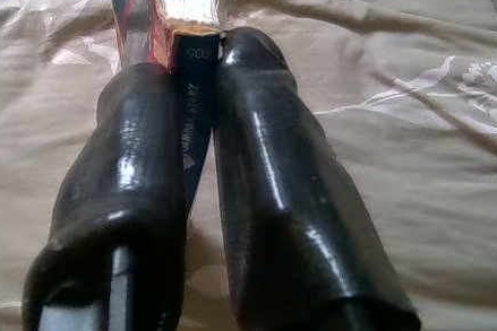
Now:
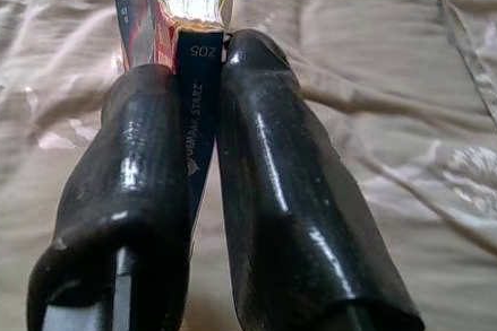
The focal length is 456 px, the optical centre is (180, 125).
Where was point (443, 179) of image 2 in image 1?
[457, 91]
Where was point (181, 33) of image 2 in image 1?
moved
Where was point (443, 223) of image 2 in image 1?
[457, 132]
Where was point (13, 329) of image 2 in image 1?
[25, 225]
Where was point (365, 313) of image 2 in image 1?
on the gripper
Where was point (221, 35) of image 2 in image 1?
on the gripper
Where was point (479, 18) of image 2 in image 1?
out of view
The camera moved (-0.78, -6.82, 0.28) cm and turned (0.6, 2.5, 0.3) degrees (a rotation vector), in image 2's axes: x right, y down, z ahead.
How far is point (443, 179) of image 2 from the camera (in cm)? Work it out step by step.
In image 1: (457, 91)
Lens distortion: small
With the camera's turn undone = (457, 91) rotated by (-0.6, -2.5, -0.3) degrees = (430, 95)
Parallax in y = 95 - 179 = -84 px
Pixels from centre = 95 - 125 = -30 px
Depth = (focal length * move down - pixels from centre * move ahead) / parallax = (456 * (-6.82) - (-30) * 0.28) / (-84) = (-3109.92 - (-8.4)) / (-84) = -3101.52 / (-84) = 36.9 cm
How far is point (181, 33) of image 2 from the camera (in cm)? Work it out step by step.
In image 1: it moved, so can't triangulate
Estimated depth ~ 9.1 cm
